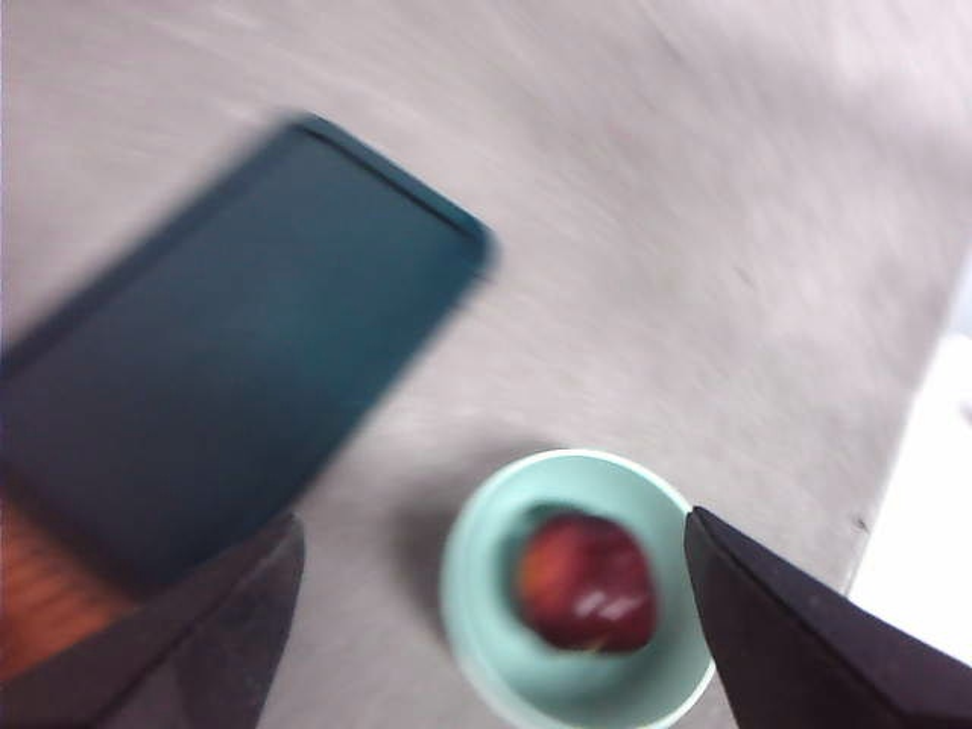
width (the plum)	6.2 cm.
depth reading for the plum	29.8 cm.
